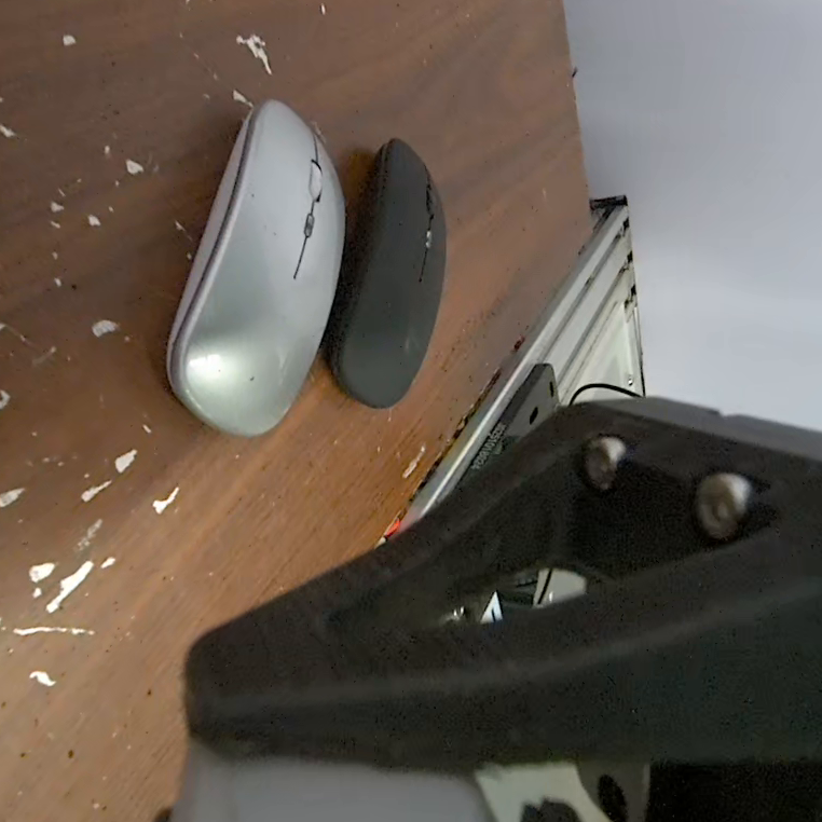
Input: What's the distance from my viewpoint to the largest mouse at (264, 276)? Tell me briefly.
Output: It's roughly 23.7 cm from the lens.
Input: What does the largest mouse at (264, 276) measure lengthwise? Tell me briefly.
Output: My estimate is 10.3 cm.
